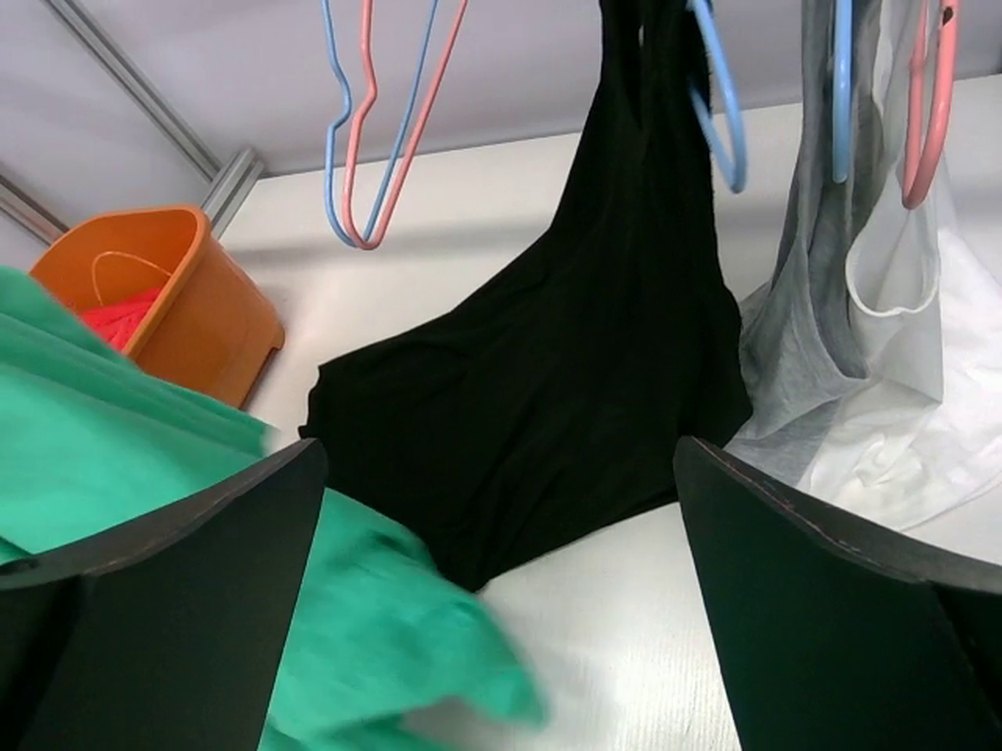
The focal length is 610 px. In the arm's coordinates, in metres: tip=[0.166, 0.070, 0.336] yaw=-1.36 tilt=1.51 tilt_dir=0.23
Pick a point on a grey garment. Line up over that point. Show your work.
Grey garment: pixel (802, 359)
Going straight down, the gripper lands at: (672, 684)
Gap right in the image ≈ 0.112 m
Gap up in the image ≈ 0.136 m
Image right, in the arm's axes = (cos(yaw), sin(yaw)) = (cos(-1.36), sin(-1.36)) = (0.209, -0.978)
Image up, in the arm's axes = (-sin(yaw), cos(yaw)) = (0.978, 0.209)
Move = gap right * image right + gap up * image up = 0.112 * (0.209, -0.978) + 0.136 * (0.978, 0.209) = (0.156, -0.081) m
New position = tip + move = (0.166, 0.070) + (0.156, -0.081) = (0.322, -0.011) m
Length of the move = sqrt(0.156^2 + (-0.081)^2) = 0.176 m
Already lined up (within 0.02 m)? 0.176 >= 0.02, so no
